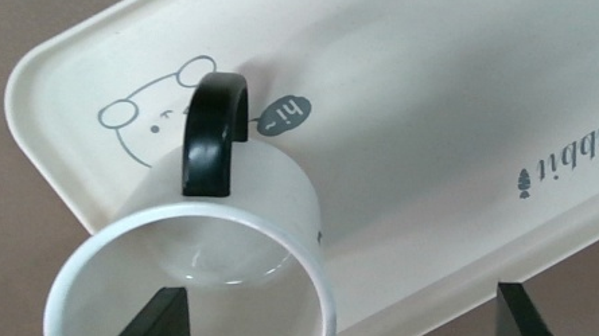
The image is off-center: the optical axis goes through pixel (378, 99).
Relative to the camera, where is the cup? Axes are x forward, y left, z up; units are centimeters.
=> (26.3, 6.8, -7.6)
